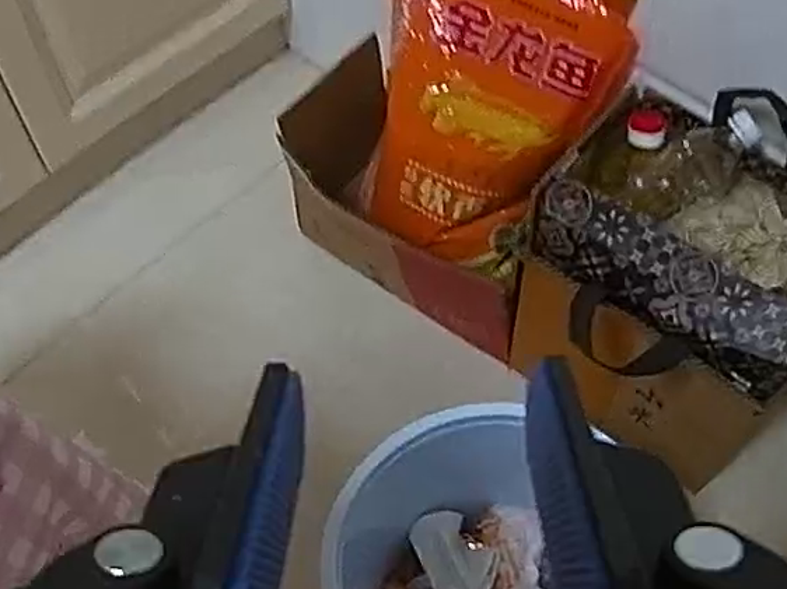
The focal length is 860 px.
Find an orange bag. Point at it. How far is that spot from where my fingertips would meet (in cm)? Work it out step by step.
Where the fingertips would meet: pixel (406, 395), depth ~ 13.1 cm
Orange bag: pixel (513, 39), depth ~ 81.5 cm
Forward = object depth - fingertip depth = 81.5 - 13.1 = 68.4 cm
Right of the fingertips ~ 10.1 cm
Down from the fingertips ~ -16.0 cm
Total distance = sqrt(forward**2 + right**2 + down**2) = sqrt(68.4**2 + 10.1**2 + (-16.0)**2) = 71.0 cm
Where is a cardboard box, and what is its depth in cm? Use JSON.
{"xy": [646, 406], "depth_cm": 78.3}
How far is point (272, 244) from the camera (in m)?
1.063
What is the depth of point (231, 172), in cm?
113.8
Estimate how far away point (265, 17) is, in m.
1.186
